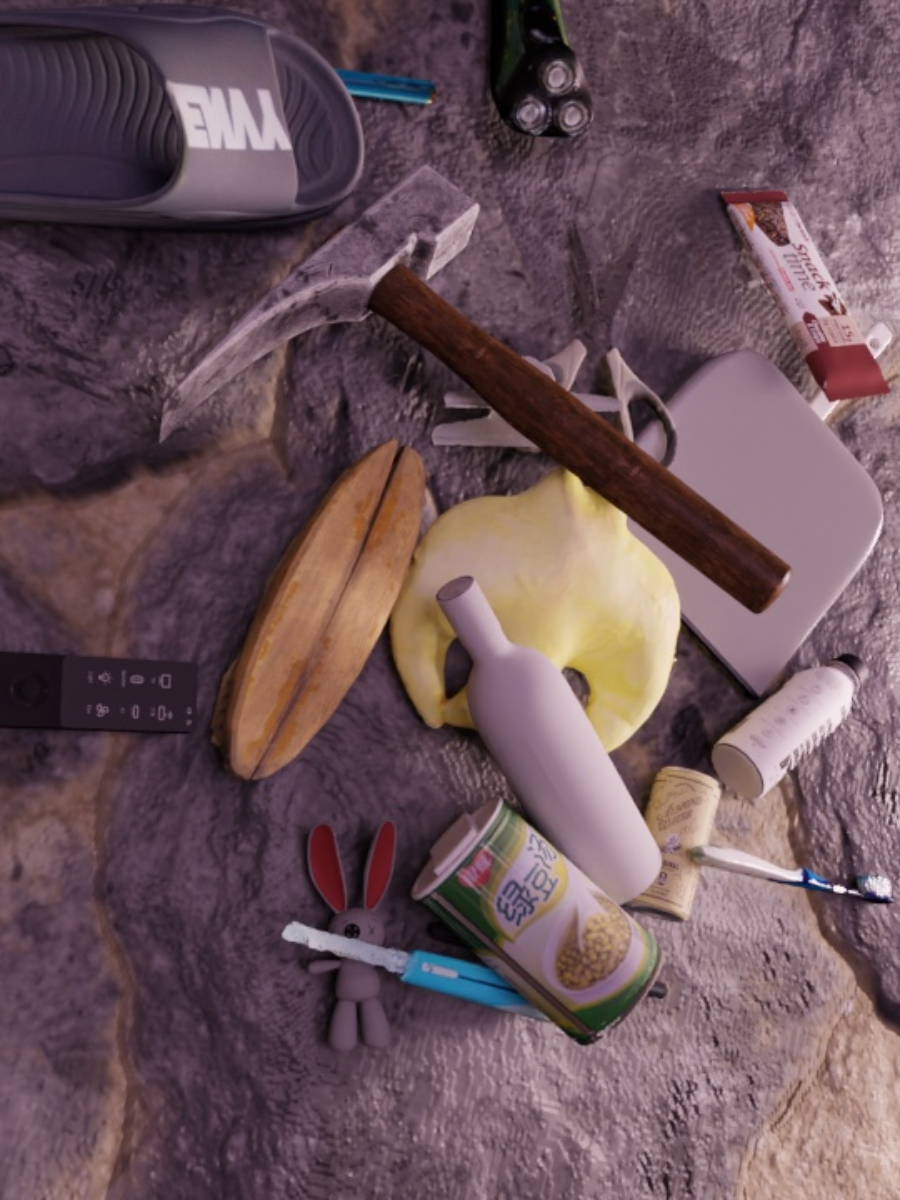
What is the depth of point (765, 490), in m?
0.931
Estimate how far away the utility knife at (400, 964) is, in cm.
76.2
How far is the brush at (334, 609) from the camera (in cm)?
76.9
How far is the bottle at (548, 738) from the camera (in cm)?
78.6
